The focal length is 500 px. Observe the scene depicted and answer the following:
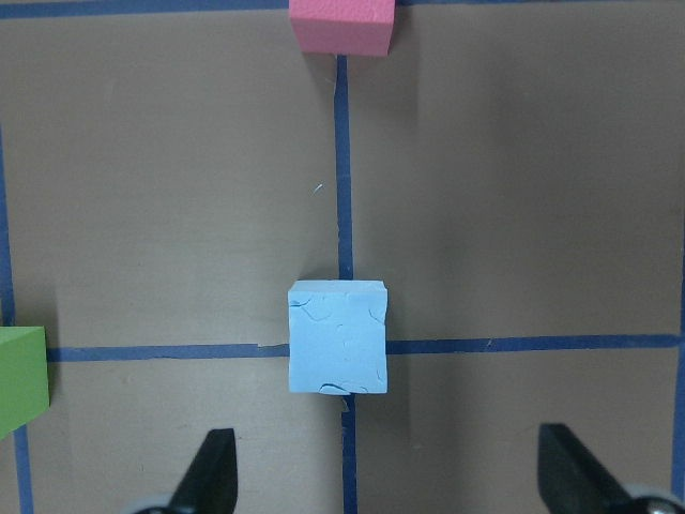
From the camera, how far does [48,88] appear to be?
34.1cm

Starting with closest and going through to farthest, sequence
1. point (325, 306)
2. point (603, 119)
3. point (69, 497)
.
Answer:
point (325, 306) → point (603, 119) → point (69, 497)

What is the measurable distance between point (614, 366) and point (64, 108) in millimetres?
427

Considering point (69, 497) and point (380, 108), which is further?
point (69, 497)

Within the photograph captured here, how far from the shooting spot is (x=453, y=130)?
34.1 centimetres

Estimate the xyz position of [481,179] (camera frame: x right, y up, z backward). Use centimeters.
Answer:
(9.4, 5.5, -34.4)

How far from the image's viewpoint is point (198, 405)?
1.180 ft

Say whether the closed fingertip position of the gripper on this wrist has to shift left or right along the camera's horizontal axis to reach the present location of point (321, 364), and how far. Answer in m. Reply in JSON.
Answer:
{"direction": "left", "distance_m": 0.027}

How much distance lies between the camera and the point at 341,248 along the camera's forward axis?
1.145 ft

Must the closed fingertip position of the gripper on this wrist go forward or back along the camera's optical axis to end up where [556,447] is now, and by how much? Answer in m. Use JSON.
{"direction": "back", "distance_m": 0.028}

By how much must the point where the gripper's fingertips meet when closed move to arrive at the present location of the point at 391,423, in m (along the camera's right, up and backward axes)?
(0.021, -0.062, -0.200)

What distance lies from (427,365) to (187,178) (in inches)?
8.45

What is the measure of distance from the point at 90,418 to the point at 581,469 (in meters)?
0.349

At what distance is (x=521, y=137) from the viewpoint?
1.120 feet

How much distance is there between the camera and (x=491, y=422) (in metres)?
0.359

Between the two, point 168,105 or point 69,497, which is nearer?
point 168,105

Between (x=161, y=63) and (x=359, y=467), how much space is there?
1.041ft

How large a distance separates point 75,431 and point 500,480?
0.313 meters

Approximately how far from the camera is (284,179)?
0.345 m

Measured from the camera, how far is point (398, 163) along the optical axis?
1.127 feet

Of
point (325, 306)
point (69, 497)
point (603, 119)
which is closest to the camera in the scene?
point (325, 306)

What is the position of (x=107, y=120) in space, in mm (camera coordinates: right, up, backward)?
(-164, 96, -342)

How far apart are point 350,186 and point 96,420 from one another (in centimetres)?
25.0

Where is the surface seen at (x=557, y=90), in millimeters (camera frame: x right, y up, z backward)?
(144, 115, -338)

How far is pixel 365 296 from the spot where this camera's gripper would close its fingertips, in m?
0.137

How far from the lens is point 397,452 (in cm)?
36.2
